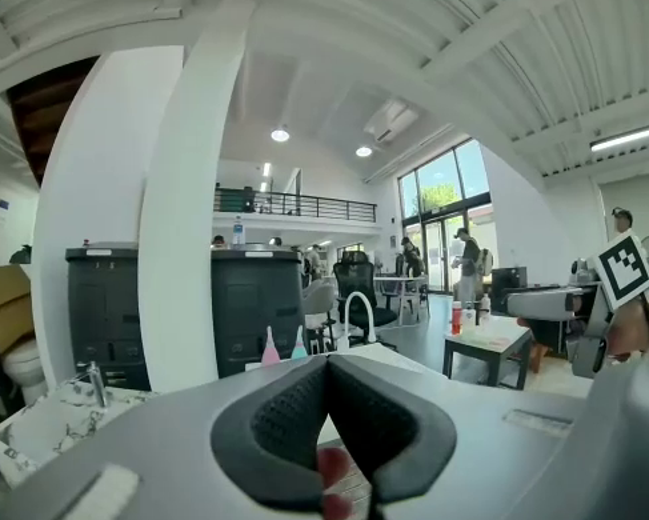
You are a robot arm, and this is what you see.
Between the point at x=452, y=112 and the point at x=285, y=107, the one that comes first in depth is the point at x=452, y=112.
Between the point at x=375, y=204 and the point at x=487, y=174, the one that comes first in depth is the point at x=487, y=174.
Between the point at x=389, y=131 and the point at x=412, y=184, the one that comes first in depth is the point at x=389, y=131.
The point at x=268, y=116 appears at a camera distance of 5.39 m.
